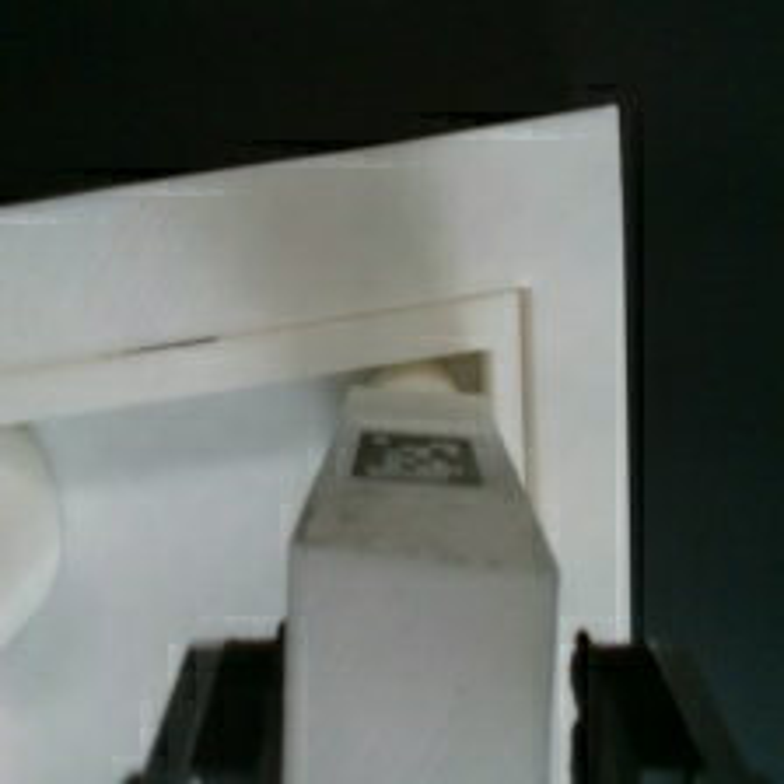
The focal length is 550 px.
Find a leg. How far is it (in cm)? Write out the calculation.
Position in the image: (421, 561)
Edge pixels: (288, 575), (554, 575)
Span in pixels = 554 - 288 = 266 px
Real span ~ 2.9 cm
Depth = focal length * real span / span in pixels = 550 * 2.9 / 266 = 6.0 cm
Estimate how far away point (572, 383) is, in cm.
12.6
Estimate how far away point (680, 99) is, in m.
0.14
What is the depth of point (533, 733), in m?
0.07
